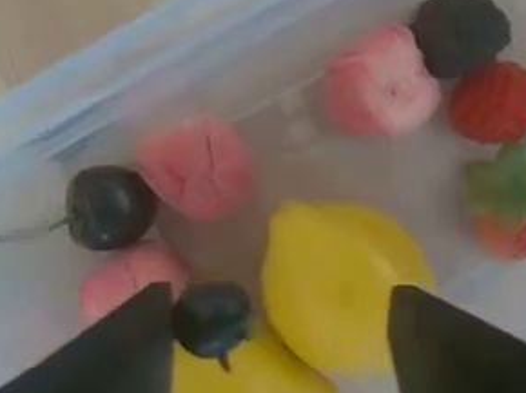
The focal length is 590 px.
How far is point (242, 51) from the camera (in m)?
0.172
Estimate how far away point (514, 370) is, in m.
0.074
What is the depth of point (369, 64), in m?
0.152
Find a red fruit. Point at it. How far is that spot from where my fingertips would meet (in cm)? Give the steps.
Where the fingertips would meet: at (280, 329), depth ~ 10.9 cm
Red fruit: at (499, 104), depth ~ 15.6 cm
Forward = object depth - fingertip depth = 15.6 - 10.9 = 4.7 cm
Right of the fingertips ~ 6.3 cm
Down from the fingertips ~ -5.2 cm
Total distance = sqrt(forward**2 + right**2 + down**2) = sqrt(4.7**2 + 6.3**2 + (-5.2)**2) = 9.4 cm
